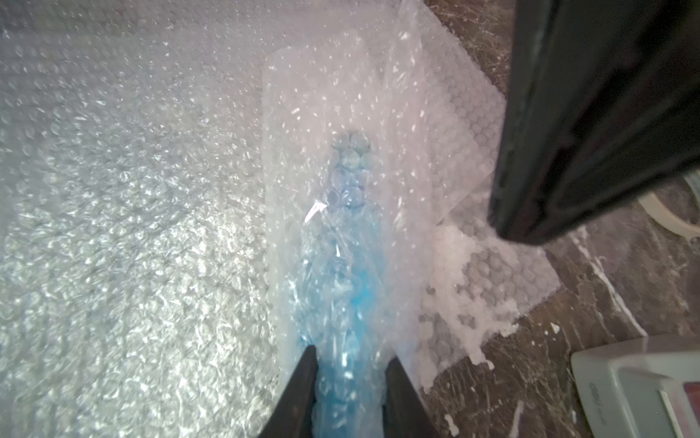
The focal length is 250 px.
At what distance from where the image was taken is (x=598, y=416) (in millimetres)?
157

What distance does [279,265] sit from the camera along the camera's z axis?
0.520 feet

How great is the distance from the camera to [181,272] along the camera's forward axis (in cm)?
14.7

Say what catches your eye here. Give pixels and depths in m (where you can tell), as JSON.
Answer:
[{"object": "wrapped blue bottle", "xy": [349, 289]}, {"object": "bubble wrap", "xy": [144, 227], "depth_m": 0.151}]

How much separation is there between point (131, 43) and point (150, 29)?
0.065 feet

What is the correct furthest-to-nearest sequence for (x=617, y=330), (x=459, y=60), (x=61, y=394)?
(x=459, y=60) → (x=617, y=330) → (x=61, y=394)

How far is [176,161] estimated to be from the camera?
0.168 meters

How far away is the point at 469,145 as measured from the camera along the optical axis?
0.724ft

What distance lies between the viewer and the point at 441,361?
0.519 feet

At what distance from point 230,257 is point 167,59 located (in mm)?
161

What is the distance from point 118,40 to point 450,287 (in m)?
0.308

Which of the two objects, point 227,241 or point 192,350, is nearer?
point 192,350

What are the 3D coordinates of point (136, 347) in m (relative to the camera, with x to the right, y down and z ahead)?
(-0.113, 0.064, 0.132)

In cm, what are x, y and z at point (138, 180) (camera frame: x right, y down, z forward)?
(-13.6, -2.3, 15.9)

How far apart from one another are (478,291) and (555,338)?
0.065 meters

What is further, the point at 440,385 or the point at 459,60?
the point at 459,60

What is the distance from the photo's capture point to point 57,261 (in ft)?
0.451

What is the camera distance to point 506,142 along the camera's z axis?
6.1 centimetres
